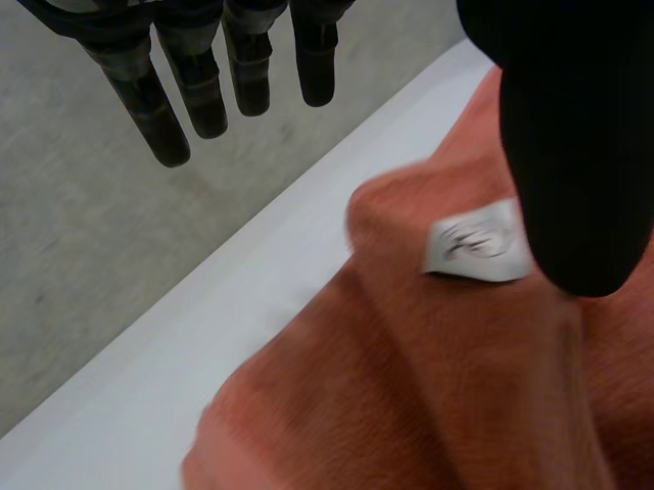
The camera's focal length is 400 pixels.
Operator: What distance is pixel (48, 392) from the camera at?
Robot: Looking through the camera, pixel (48, 392) is about 504 mm away.
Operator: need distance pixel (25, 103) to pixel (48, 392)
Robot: Going straight from pixel (25, 103) to pixel (48, 392) covers 360 mm.
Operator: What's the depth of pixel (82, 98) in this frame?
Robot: The z-distance from the camera to pixel (82, 98) is 513 mm.
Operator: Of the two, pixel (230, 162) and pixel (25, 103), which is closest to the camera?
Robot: Comparing pixel (230, 162) and pixel (25, 103), the smaller distance from the camera belongs to pixel (25, 103).
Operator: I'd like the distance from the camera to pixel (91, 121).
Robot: The photo places pixel (91, 121) at a depth of 519 mm.
